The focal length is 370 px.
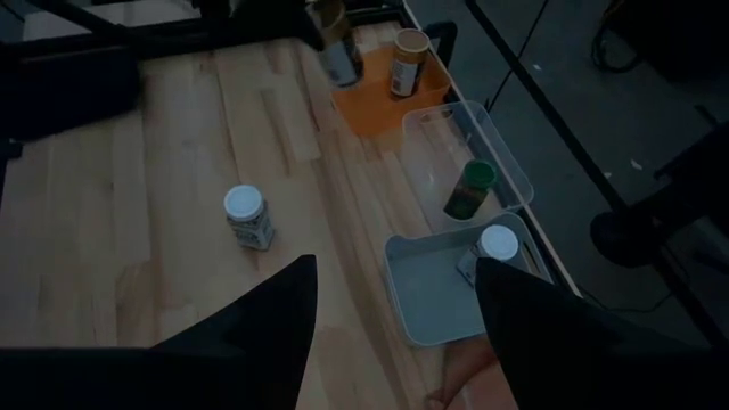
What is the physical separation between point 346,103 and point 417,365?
0.45m

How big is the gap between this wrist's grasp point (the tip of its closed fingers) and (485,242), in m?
0.35

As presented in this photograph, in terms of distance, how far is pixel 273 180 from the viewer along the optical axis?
1.933ft

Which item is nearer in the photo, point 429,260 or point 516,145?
point 429,260

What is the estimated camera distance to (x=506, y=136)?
174.3cm

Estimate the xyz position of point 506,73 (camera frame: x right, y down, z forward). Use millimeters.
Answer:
(725, -709, 1949)

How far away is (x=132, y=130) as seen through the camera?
2.013 ft

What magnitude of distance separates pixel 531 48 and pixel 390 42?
5.398 ft

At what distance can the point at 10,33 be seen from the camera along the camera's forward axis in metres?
0.68

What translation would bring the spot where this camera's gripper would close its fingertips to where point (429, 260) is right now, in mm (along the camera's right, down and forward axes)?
(78, 57, 428)

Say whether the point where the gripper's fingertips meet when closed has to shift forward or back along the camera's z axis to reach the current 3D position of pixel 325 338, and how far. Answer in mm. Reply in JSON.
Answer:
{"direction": "forward", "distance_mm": 372}

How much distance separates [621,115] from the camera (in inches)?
72.94

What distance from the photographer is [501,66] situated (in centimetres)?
197.0

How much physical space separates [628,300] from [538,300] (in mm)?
1665

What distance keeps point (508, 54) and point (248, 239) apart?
1983 mm

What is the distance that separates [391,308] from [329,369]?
0.11 meters

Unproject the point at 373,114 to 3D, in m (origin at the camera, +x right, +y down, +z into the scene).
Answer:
(0.008, -0.163, 0.651)

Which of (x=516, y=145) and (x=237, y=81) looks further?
(x=516, y=145)

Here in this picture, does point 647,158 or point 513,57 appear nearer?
point 647,158

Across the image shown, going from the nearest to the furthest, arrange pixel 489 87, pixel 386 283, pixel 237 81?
pixel 386 283 → pixel 237 81 → pixel 489 87

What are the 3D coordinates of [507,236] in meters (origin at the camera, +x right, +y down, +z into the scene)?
(0.165, 0.034, 0.440)

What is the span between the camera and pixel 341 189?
591mm

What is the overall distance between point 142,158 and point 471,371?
22.77 inches

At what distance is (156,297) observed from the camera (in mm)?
488

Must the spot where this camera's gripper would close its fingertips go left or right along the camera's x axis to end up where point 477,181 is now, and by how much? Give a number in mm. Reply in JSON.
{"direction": "right", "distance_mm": 131}

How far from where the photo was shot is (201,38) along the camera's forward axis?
708mm

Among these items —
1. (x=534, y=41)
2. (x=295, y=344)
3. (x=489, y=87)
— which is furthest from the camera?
(x=534, y=41)
